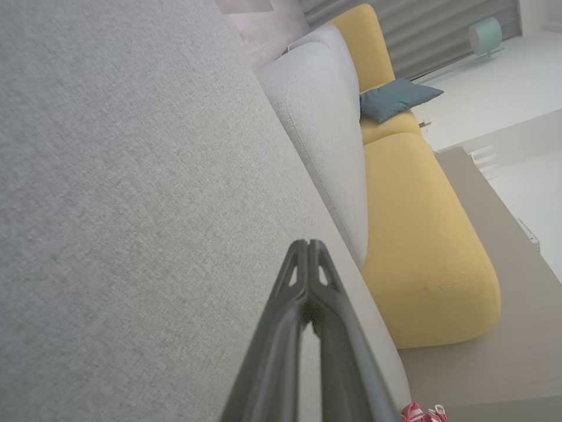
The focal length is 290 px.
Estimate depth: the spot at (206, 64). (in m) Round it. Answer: about 0.29 m
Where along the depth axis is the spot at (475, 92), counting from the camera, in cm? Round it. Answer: about 227 cm
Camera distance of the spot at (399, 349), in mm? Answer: about 930 mm
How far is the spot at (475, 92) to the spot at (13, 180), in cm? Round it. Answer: about 293 cm
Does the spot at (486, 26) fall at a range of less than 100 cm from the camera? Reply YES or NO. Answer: NO
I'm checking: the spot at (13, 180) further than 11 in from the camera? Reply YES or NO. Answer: NO
